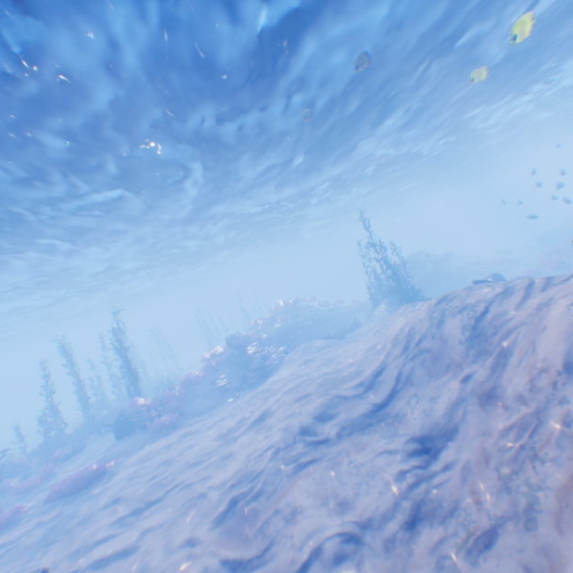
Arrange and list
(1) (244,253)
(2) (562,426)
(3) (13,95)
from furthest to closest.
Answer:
(1) (244,253), (3) (13,95), (2) (562,426)

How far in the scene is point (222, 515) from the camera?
24.9 feet

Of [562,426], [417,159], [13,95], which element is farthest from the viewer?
[417,159]

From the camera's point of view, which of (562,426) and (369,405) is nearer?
(562,426)

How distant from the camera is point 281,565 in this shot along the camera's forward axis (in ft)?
17.9

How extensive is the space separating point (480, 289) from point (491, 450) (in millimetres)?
5183

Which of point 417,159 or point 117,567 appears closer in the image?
point 117,567

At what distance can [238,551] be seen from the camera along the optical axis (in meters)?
6.24

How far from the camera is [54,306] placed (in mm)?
33719

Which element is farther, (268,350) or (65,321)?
(65,321)

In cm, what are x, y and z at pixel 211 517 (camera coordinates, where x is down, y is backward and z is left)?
(595, -773, 192)

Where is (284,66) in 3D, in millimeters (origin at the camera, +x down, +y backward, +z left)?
(-7902, -10527, 84)

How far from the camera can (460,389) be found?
718 centimetres

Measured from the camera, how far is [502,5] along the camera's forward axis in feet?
37.3

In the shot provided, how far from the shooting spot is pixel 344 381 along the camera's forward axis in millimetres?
10915

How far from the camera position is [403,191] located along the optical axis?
39644mm

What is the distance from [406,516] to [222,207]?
20.6 m

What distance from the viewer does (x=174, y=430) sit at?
1631 centimetres

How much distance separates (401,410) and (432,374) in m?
1.34

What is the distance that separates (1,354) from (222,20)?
74098mm

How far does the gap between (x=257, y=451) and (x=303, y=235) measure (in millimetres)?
38088

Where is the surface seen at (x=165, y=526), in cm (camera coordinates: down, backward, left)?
(662, -830, 335)

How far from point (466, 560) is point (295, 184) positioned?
22.0 metres
